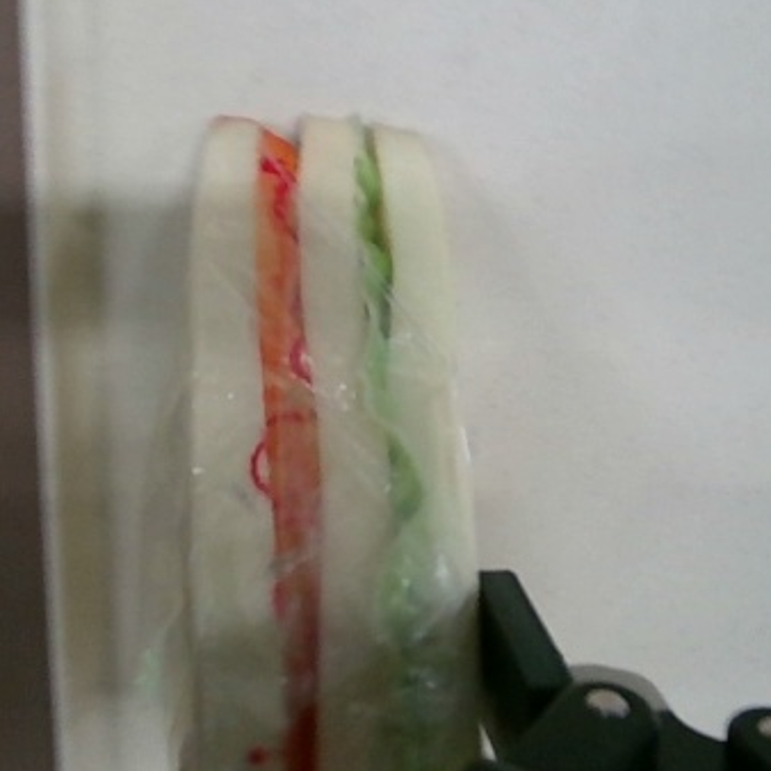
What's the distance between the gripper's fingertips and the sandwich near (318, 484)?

Approximately 35 mm.

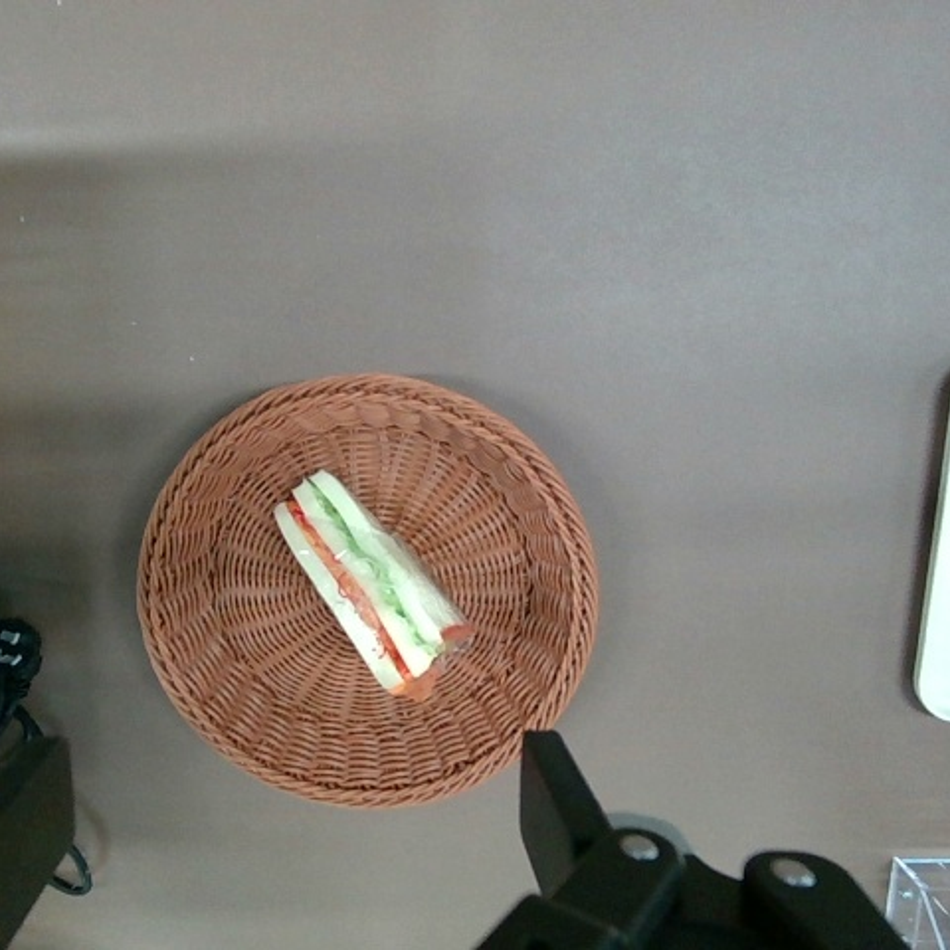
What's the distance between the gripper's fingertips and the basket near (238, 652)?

Approximately 398 mm.

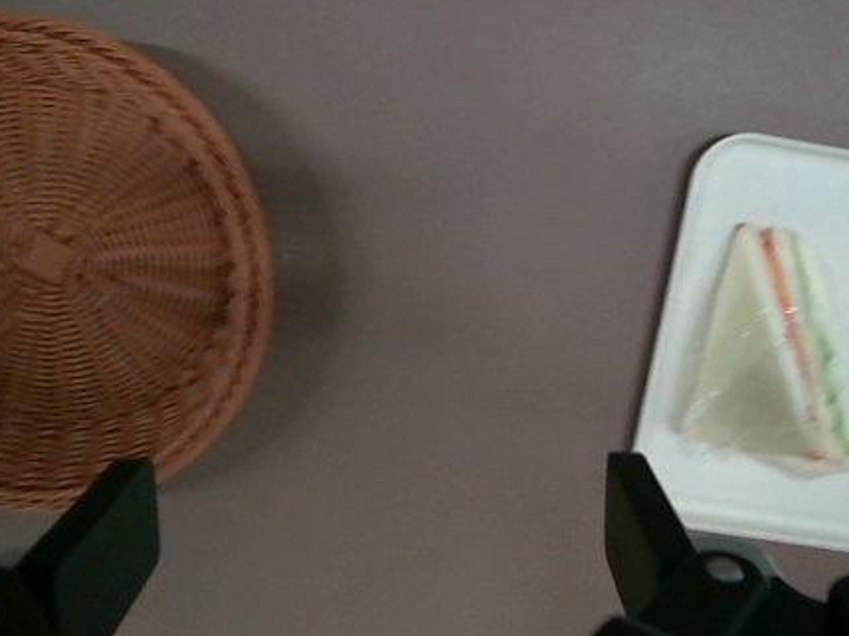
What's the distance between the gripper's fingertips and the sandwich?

Approximately 400 mm.

